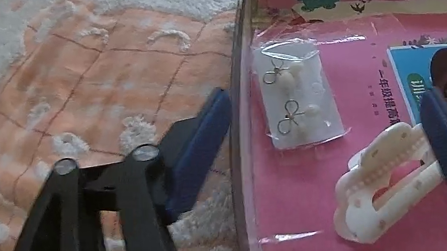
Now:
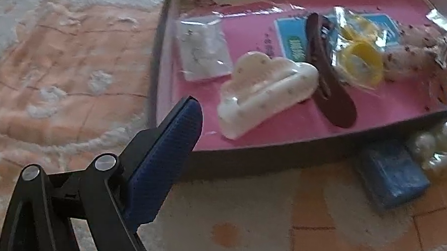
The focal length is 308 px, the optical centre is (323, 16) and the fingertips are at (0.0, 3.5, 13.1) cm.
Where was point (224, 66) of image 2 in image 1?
[332, 127]
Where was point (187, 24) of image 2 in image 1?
[272, 57]
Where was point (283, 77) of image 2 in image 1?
[431, 158]
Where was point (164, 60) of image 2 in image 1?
[243, 114]
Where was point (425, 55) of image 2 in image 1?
out of view
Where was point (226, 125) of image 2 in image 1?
[354, 237]
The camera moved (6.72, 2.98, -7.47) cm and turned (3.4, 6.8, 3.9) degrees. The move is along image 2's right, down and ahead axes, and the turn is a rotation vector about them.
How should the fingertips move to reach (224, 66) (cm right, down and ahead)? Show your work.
Match in image 1: (332, 127)
Lens distortion: small
Corrected for the turn = (332, 127) rotated by (-3.4, -6.8, -3.9) degrees = (304, 149)
Parallax in y = 149 − 66 = 83 px
Pixels from centre = 149 − 16 = 133 px
Depth = (focal length × move down − pixels from centre × move ahead) / parallax = (308 × 2.98 − 133 × (-7.47)) / 83 = (917.84 − (-993.51)) / 83 = 1911.35 / 83 = 23.0 cm
Right of the camera ≈ -7.8 cm
Down from the camera ≈ 3.9 cm
Offset = (right, down, depth) − fingertips = (-7.8, 3.9, 23.0) − (0.0, 3.5, 13.1) = (-7.8, 0.4, 9.9) cm
Would closing now pinch that exact spot? no
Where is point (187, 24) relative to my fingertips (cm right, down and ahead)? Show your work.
Match in image 1: (272, 57)
Lens distortion: noticeable, but triangulation still works here
Corrected for the turn = (272, 57) rotated by (-3.4, -6.8, -3.9) degrees = (236, 82)
Parallax in y = 82 − 24 = 58 px
Pixels from centre = 82 − 16 = 66 px
Depth = (focal length × move down − pixels from centre × move ahead) / parallax = (308 × 2.98 − 66 × (-7.47)) / 58 = (917.84 − (-493.02)) / 58 = 1410.86 / 58 = 24.3 cm
Right of the camera ≈ -11.6 cm
Down from the camera ≈ 0.7 cm
Offset = (right, down, depth) − fingertips = (-11.6, 0.7, 24.3) − (0.0, 3.5, 13.1) = (-11.6, -2.8, 11.2) cm
Would closing now pinch that exact spot? no
